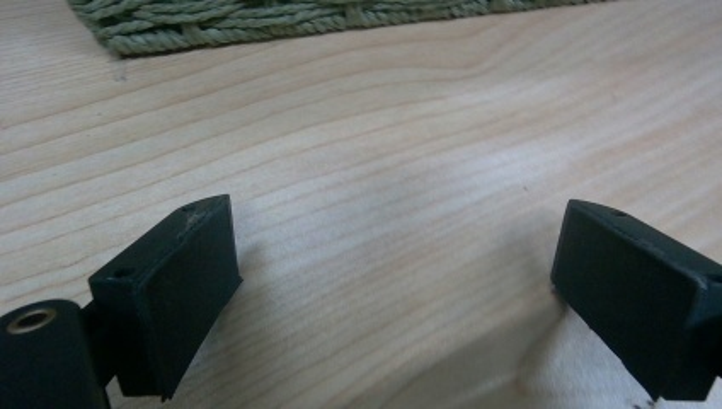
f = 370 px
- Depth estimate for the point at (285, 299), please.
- Its depth is about 3.9 in.
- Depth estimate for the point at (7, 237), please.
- Its depth is about 4.1 in.
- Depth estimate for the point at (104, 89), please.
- Its depth is about 5.1 in.
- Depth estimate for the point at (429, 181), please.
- Its depth is about 4.5 in.
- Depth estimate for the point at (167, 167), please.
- Its depth is about 4.5 in.
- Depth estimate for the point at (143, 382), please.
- Its depth is about 2.5 in.
